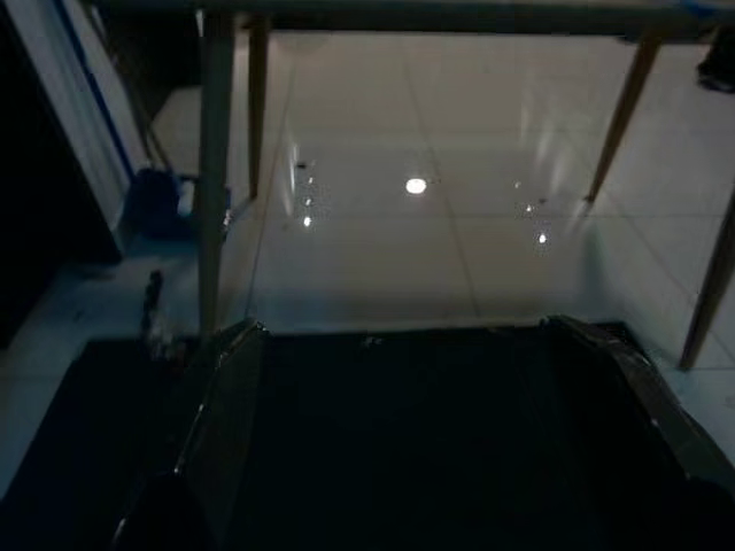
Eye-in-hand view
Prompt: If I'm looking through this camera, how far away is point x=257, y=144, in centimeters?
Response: Close to 130.9 cm.

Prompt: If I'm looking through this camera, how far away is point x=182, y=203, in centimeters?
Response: Close to 126.7 cm.

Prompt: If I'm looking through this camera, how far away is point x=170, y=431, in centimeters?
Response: Close to 7.4 cm.

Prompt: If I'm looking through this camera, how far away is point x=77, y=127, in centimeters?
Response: Close to 105.6 cm.

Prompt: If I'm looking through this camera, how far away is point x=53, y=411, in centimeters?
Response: Close to 94.8 cm.

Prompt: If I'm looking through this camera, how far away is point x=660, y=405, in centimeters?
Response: Close to 7.3 cm.

